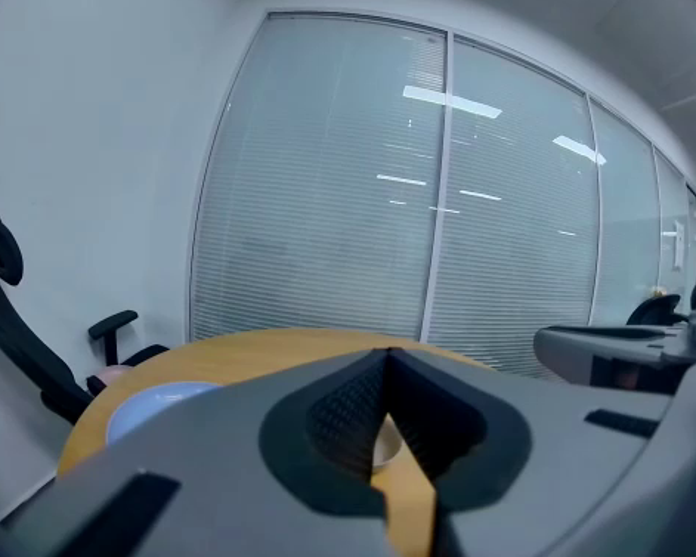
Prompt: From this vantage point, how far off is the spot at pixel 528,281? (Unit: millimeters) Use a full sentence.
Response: Measured from the camera, the spot at pixel 528,281 is 848 millimeters away.

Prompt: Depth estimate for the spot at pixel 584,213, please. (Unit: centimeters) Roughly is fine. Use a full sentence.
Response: Along the camera's viewing axis, the spot at pixel 584,213 is 77 centimeters out.

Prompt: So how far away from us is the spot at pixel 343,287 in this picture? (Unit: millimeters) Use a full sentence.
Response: From the lens, the spot at pixel 343,287 is about 898 millimeters away.

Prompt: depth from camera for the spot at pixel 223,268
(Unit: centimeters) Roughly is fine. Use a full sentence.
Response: The distance from the camera to the spot at pixel 223,268 is 91 centimeters.

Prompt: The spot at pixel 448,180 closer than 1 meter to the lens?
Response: Yep.

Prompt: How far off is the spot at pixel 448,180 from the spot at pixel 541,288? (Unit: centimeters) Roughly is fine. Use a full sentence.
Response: The distance separating the spot at pixel 541,288 and the spot at pixel 448,180 is roughly 71 centimeters.

